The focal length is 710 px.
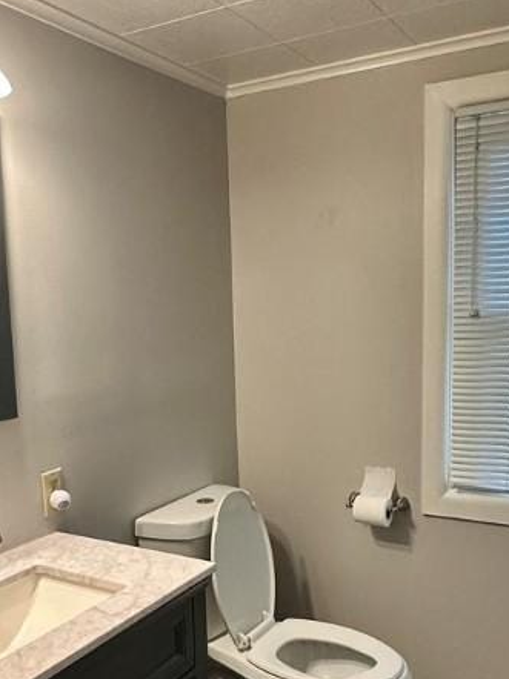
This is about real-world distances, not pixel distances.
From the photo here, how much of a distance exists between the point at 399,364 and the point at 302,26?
1071mm

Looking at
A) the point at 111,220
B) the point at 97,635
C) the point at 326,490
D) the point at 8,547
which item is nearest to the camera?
the point at 97,635

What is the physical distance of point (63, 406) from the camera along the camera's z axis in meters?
1.92

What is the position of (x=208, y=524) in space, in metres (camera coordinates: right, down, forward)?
(-0.14, 0.58, 2.16)

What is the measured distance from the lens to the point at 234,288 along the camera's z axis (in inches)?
106

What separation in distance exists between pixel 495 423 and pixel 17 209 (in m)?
1.60

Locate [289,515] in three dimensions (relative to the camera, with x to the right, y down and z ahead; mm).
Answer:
(134, 674, 2651)

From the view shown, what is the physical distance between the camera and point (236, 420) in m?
2.73

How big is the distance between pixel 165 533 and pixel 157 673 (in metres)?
0.66

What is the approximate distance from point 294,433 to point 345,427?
0.21 m

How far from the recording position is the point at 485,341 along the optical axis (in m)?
2.33

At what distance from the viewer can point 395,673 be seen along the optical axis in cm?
197

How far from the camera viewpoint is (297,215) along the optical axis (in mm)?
2562

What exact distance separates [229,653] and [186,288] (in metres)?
1.20

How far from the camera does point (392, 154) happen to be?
239 cm

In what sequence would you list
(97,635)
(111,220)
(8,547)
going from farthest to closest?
1. (111,220)
2. (8,547)
3. (97,635)

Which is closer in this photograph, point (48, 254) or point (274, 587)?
point (48, 254)

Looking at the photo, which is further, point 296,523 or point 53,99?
point 296,523

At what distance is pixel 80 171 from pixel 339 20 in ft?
2.71

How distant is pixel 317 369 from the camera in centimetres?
256

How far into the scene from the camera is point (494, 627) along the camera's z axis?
7.55ft

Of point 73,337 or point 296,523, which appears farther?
point 296,523

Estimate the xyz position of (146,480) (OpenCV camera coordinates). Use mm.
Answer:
(-346, 453, 2218)
